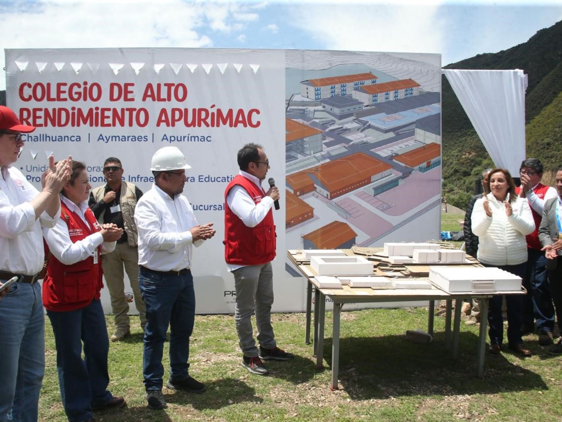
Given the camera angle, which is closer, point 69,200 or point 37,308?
point 37,308

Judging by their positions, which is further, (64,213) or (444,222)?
(444,222)

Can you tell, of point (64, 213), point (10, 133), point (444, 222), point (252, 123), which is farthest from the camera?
point (444, 222)

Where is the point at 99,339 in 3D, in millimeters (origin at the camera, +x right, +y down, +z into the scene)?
(-1234, 874, 3189)

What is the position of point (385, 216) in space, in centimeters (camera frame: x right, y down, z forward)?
(133, 7, 606)

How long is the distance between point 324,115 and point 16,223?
14.2 feet

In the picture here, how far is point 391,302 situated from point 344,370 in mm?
2233

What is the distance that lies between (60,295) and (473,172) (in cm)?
3553

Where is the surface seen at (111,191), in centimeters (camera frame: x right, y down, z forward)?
(-178, -20, 491)

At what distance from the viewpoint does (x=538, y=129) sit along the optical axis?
30.7m

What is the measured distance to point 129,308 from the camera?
17.7 ft

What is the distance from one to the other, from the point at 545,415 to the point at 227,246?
105 inches

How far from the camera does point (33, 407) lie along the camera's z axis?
2.48 m

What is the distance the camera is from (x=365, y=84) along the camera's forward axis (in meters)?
5.99

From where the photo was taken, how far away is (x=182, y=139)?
5767 millimetres

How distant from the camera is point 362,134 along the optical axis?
5.99 metres

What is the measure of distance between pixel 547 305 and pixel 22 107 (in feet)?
20.7

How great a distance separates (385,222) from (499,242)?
73.1 inches

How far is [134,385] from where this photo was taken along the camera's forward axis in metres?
3.80

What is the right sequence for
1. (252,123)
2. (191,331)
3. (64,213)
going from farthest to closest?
(252,123) > (191,331) > (64,213)

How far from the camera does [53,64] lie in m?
5.63

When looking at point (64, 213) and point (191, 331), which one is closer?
point (64, 213)

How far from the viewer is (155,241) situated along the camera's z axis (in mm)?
3187
